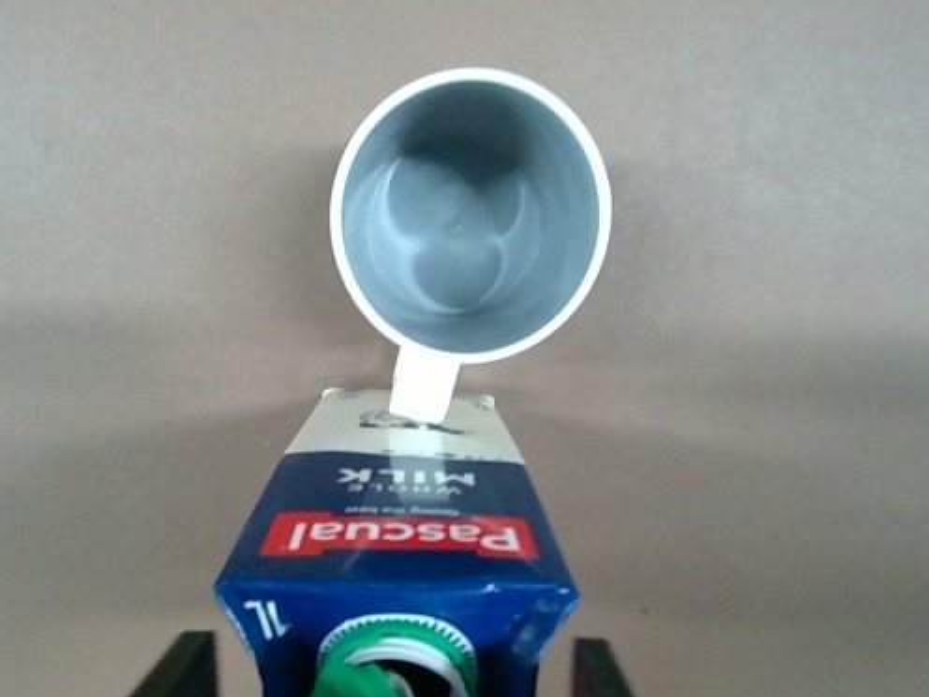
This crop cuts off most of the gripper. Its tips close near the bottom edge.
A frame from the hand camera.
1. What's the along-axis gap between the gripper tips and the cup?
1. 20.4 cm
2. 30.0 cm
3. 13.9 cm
3
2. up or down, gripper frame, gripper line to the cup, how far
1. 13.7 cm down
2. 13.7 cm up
2
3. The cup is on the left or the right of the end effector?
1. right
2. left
1
